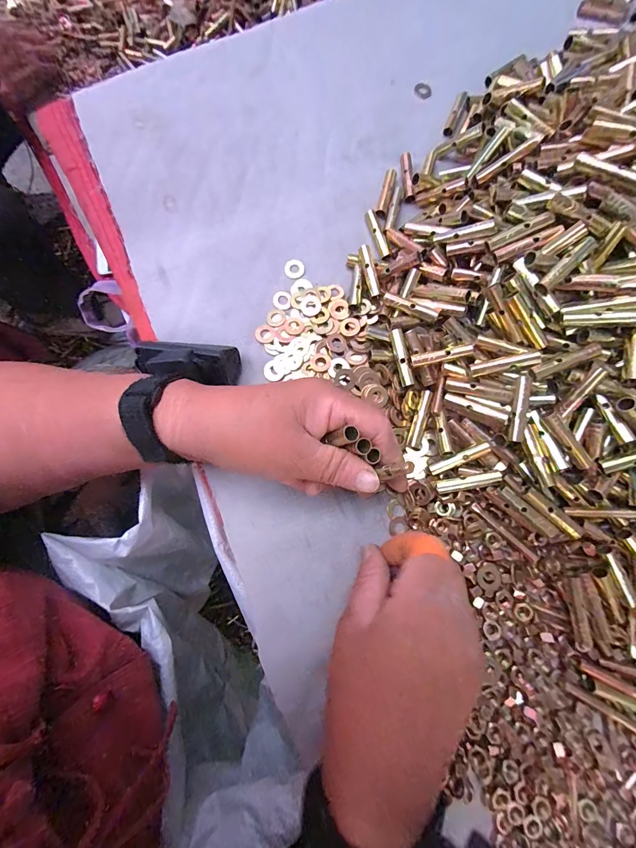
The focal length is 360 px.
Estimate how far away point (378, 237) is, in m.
0.298
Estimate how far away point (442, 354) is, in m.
0.251
